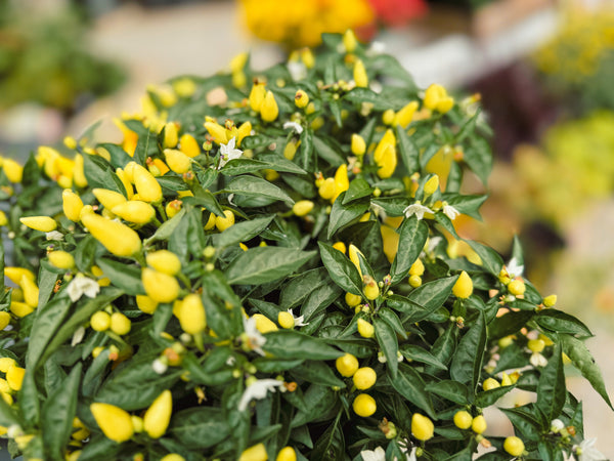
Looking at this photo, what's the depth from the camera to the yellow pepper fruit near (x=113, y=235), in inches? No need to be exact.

12 inches

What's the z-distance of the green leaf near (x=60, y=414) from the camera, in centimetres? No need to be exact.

29 centimetres

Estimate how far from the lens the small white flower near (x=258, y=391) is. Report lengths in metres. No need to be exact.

0.29 metres

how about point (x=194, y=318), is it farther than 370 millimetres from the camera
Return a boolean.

False

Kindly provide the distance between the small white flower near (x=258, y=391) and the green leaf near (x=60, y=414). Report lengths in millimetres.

92 millimetres

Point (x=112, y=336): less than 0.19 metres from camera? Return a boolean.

False

